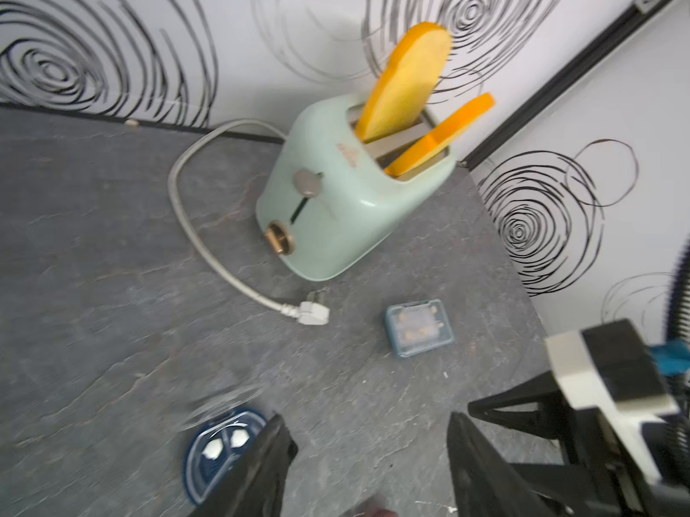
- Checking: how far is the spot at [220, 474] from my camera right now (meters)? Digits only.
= 0.262
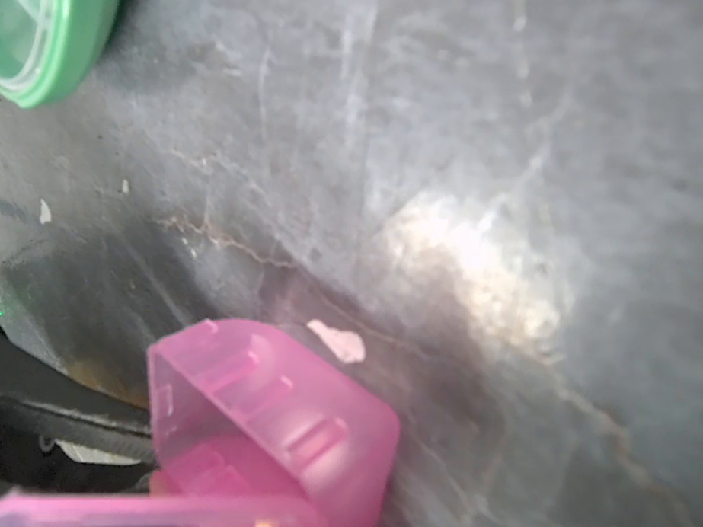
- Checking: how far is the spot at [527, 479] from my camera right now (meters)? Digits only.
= 0.068
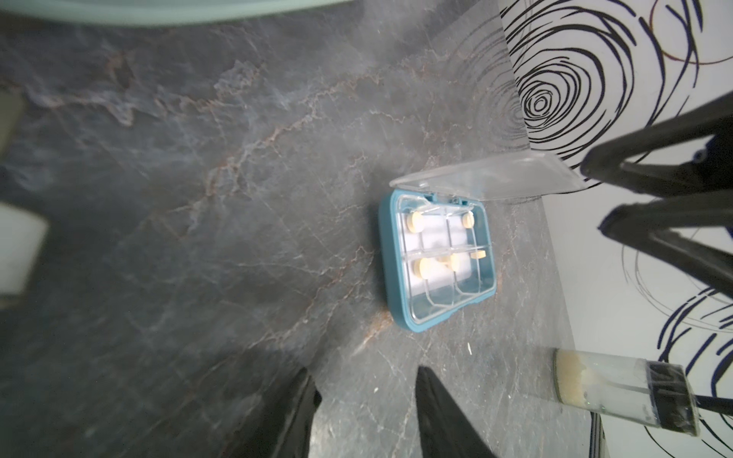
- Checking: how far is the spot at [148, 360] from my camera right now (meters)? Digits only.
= 0.067
